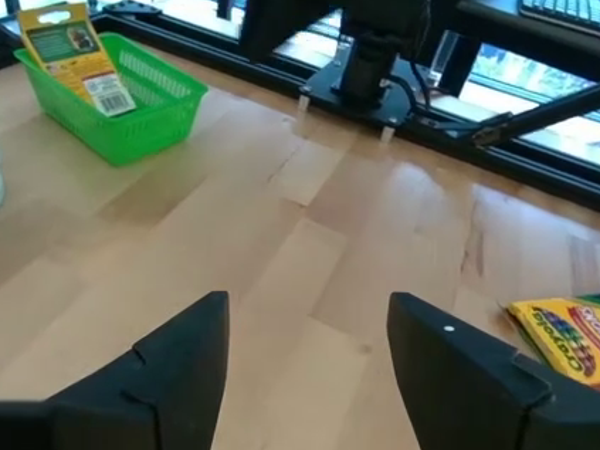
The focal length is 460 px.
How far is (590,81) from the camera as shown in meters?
0.84

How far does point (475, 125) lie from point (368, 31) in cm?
16.3

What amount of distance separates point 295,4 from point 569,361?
1.031 ft

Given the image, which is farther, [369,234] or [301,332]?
[369,234]

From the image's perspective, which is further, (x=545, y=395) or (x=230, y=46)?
(x=230, y=46)

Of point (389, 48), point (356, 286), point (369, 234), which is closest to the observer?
point (356, 286)

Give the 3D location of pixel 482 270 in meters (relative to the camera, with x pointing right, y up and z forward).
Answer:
(0.155, -0.039, 0.404)

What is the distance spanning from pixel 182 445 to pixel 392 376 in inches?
10.09

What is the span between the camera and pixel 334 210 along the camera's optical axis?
423 millimetres

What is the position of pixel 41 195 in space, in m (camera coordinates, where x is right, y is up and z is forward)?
(-0.210, 0.024, 0.357)

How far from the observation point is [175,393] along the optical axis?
0.06 m

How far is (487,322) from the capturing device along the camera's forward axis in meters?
0.36

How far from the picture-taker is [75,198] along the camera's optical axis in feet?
1.19

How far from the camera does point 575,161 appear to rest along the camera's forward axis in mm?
553

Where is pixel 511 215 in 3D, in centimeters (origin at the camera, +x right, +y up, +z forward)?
(21.2, 1.0, 48.0)

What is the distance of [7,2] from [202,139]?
2910 millimetres

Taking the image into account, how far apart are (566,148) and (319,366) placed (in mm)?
459

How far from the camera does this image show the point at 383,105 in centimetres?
55.5

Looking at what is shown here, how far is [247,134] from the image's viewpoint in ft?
1.61

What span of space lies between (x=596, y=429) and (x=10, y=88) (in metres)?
0.56

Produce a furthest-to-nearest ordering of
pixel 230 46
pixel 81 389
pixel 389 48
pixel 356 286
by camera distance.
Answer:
pixel 230 46 > pixel 389 48 > pixel 356 286 > pixel 81 389

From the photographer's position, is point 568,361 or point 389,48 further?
point 389,48

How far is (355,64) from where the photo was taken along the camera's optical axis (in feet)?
1.74
